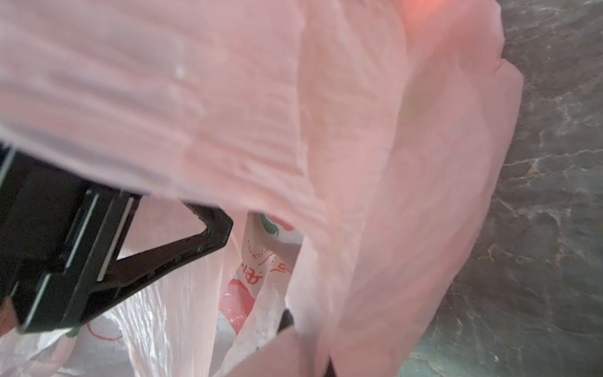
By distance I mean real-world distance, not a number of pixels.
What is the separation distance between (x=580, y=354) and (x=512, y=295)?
33 millimetres

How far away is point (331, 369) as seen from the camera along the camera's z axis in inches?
2.95

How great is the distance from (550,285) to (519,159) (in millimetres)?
72

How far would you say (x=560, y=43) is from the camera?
8.34 inches

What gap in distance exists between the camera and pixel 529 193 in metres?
0.194

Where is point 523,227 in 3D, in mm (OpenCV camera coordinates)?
(132, 21, 191)

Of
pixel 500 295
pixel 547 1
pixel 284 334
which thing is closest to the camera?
pixel 284 334

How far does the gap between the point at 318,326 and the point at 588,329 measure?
6.25 inches

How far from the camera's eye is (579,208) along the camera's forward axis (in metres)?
0.179

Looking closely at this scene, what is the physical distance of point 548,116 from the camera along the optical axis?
202mm

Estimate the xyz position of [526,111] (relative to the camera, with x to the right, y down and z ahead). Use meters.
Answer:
(0.154, -0.050, 0.210)

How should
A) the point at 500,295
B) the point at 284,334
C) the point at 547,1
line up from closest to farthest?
the point at 284,334 < the point at 500,295 < the point at 547,1

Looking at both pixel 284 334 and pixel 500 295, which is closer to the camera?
pixel 284 334

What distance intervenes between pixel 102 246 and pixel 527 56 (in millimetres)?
281

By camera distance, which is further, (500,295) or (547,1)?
(547,1)

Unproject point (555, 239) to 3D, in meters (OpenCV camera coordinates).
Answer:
(0.143, 0.026, 0.181)

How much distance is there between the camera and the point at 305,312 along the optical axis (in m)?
0.094

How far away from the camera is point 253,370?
0.235 ft

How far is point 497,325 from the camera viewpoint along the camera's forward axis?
0.183 metres

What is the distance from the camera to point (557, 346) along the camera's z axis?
0.168 metres

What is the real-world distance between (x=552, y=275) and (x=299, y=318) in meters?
0.162
